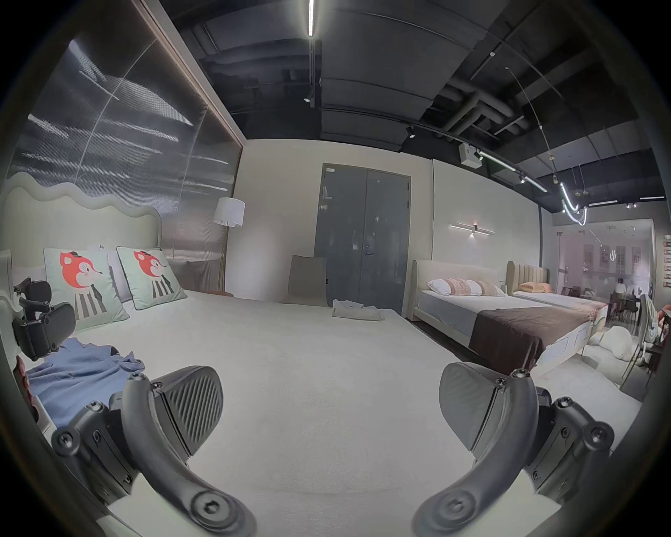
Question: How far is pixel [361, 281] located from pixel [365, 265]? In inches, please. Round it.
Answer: Best guess: 10 in.

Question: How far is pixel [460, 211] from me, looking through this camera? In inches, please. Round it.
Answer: That's 119 in.

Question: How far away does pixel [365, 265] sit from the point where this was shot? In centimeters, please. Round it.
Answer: It's about 298 cm away.

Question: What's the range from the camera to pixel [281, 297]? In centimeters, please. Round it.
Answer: Maybe 284 cm.

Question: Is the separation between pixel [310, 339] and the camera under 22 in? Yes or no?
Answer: No

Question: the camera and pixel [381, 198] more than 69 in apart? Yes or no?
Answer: Yes

